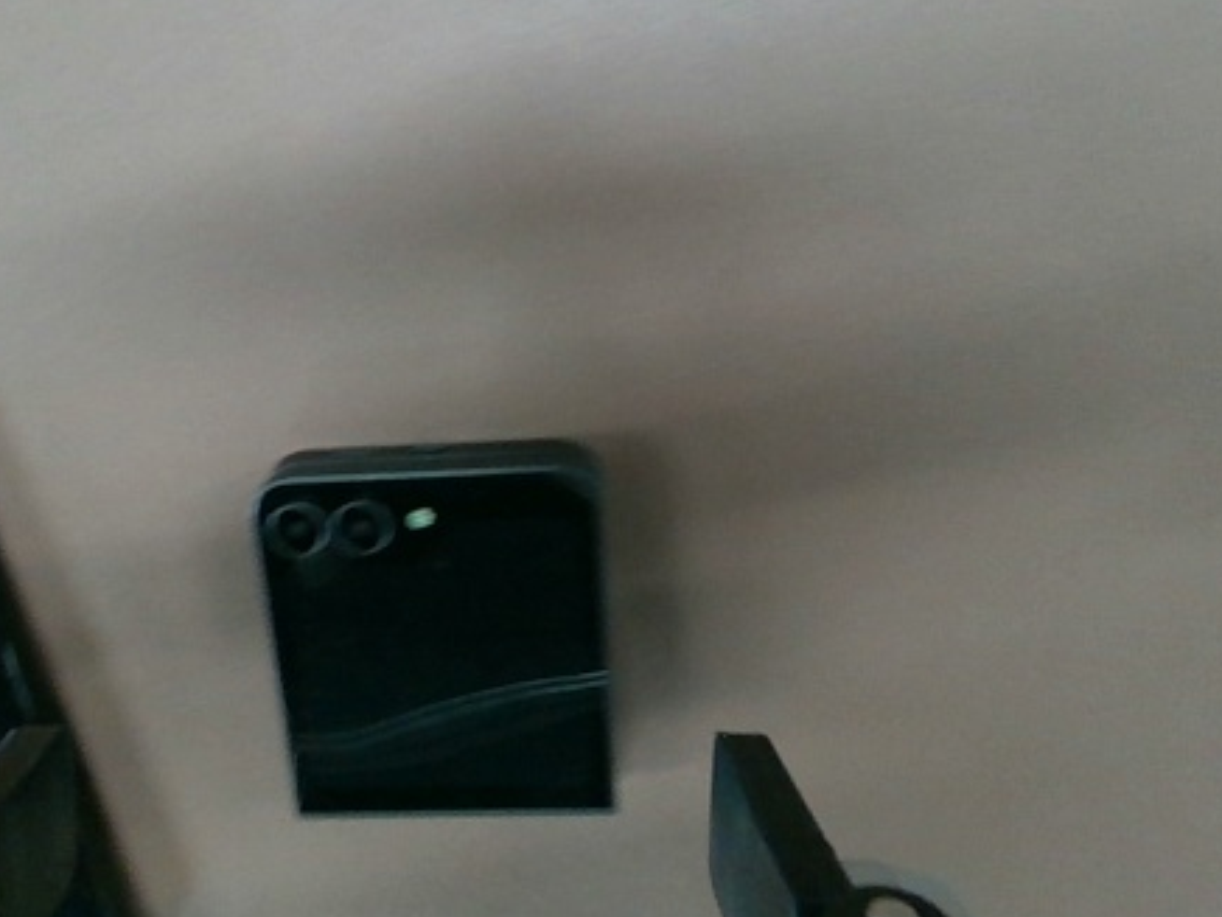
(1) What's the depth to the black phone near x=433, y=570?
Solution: 22.1 cm
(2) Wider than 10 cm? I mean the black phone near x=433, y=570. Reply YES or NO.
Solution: NO
